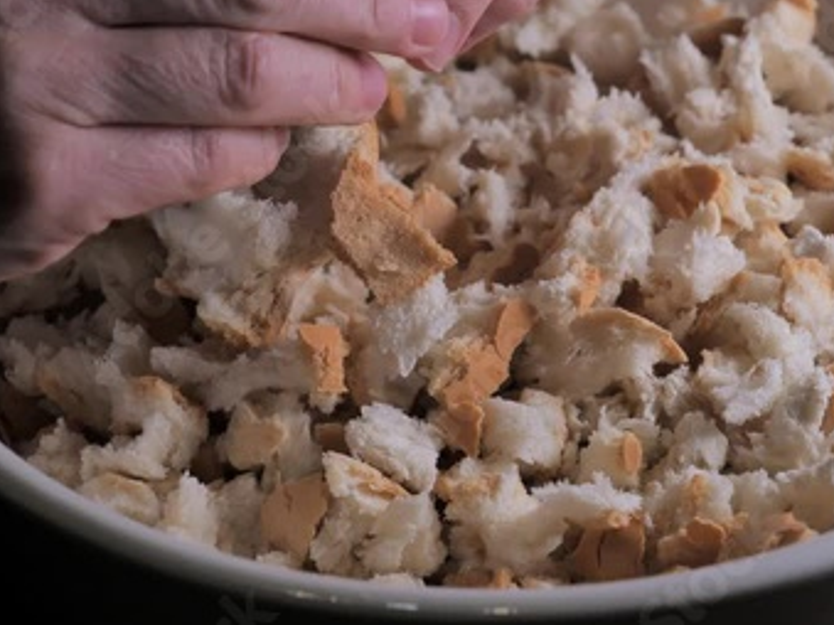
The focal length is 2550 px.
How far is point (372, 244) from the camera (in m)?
0.628
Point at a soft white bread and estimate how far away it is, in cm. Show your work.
Location: (397, 446)
Edges: (353, 419), (436, 473)
Size in the image = √((436 - 353)² + (473 - 419)²) = 99 px
Actual size ≈ 2.4 cm
Distance from the camera = focal length × actual size / size in the image = 2550 × 2.4 / 99 = 61.8 cm
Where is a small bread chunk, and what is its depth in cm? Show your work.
Location: (382, 230)
Edges: (348, 161), (412, 291)
Size in the image = √((412 - 348)² + (291 - 161)²) = 145 px
Actual size ≈ 3.6 cm
Distance from the camera = focal length × actual size / size in the image = 2550 × 3.6 / 145 = 63.3 cm
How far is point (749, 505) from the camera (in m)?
0.591
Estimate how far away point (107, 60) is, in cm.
56.9
